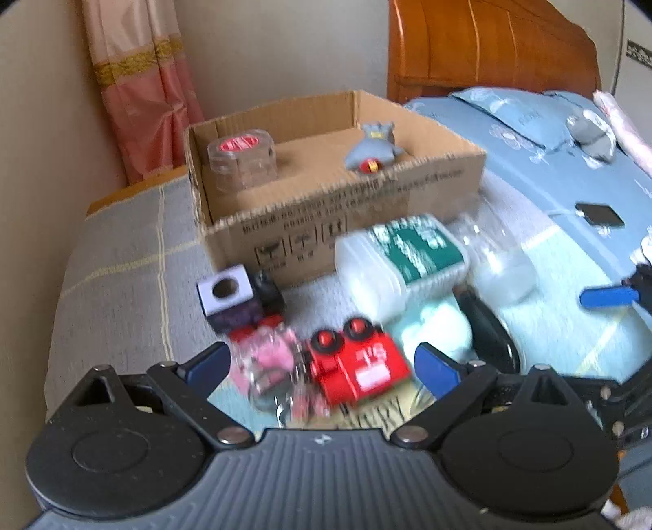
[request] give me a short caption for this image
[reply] Box and assorted small items on a bed
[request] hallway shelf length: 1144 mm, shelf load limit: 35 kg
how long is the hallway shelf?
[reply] 1144 mm
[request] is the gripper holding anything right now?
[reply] No, it doesn't appear to be holding anything; its blue-tipped jaws are open in front of the pile.
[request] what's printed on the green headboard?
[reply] The headboard is brown wood, not green, and no print is visible on it.
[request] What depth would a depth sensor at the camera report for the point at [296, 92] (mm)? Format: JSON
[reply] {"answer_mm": 954}
